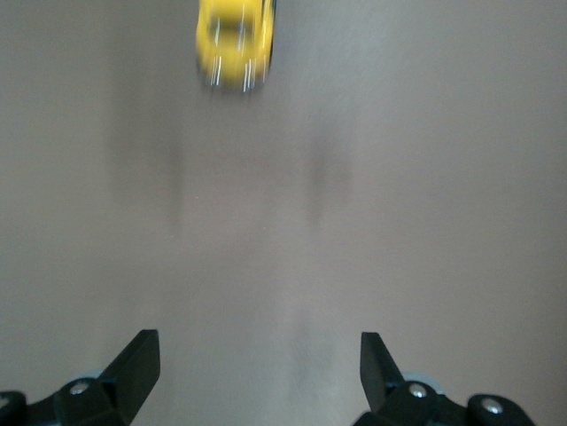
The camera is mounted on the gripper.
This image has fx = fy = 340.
### Work out how far left or right the car at (235, 40) is from the claw. (Unit: millimeters)
16 mm left

### How far forward along the approach axis does the car at (235, 40) sit relative to the gripper's fingertips, in millimeters?
Around 40 mm

### Up or down, and how much, to bring the fingers in line with the car at (235, 40) in the wrist camera picture, in millimeters?
151 mm up

